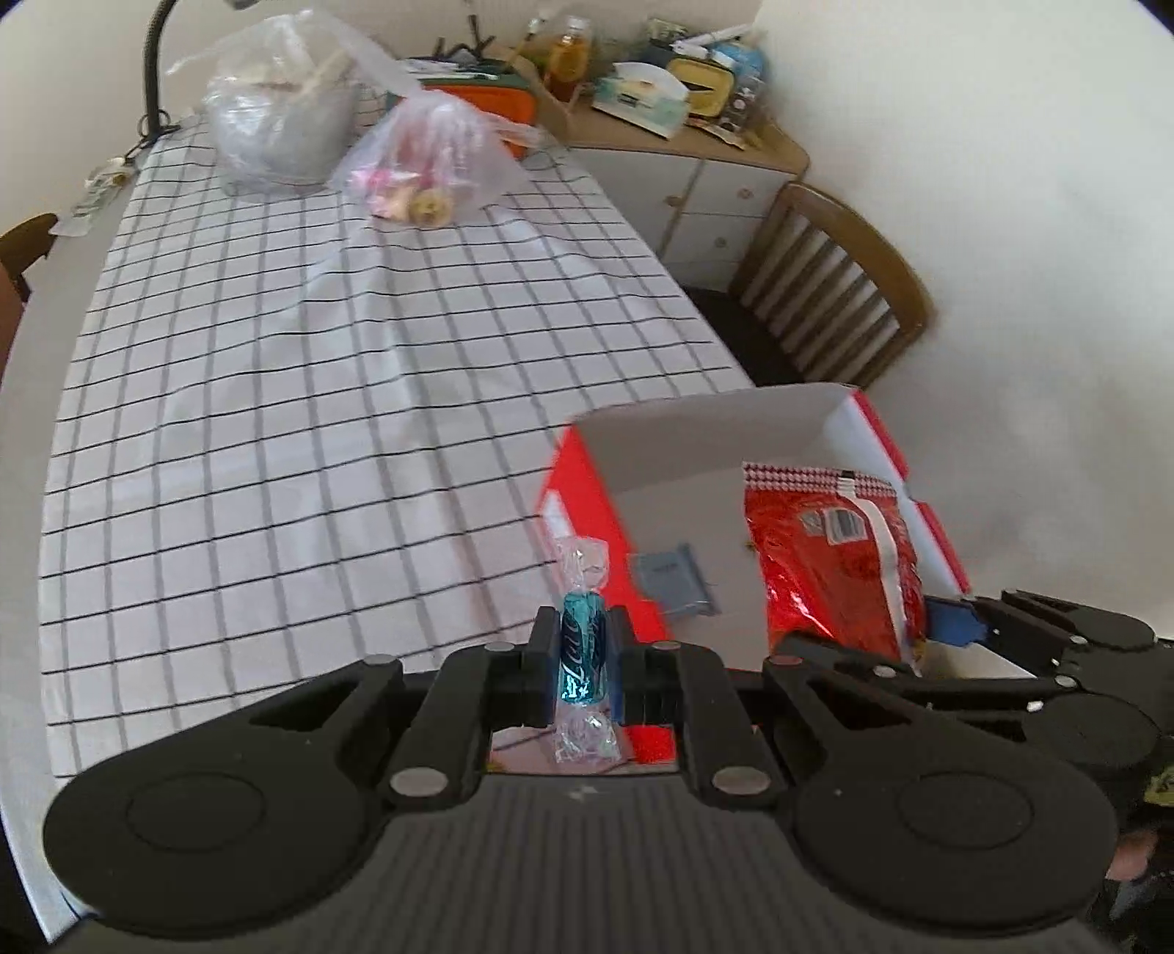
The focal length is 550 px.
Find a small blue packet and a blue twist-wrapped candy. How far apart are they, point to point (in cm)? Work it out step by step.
Small blue packet: at (672, 577), depth ≈ 39.2 cm
Blue twist-wrapped candy: at (582, 646), depth ≈ 13.3 cm
Difference in the image plane ≈ 7.0 cm
Depth difference = 39.2 − 13.3 = 25.9 cm
Straight-line distance = √(difference in the image plane² + depth difference²) = √(7.0² + 25.9²) = 26.8 cm
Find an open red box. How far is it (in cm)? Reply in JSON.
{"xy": [587, 505], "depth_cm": 33.1}
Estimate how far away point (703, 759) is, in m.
0.06
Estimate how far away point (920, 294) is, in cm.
82.8
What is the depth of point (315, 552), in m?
0.35
